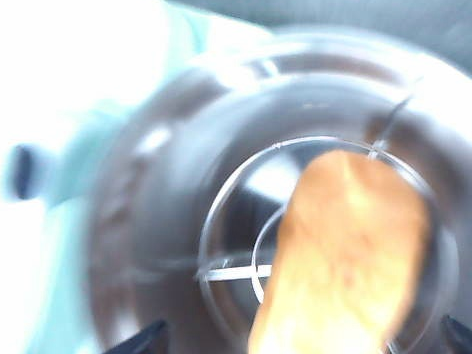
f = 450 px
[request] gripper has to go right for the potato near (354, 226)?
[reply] yes
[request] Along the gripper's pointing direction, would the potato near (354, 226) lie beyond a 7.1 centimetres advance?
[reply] no
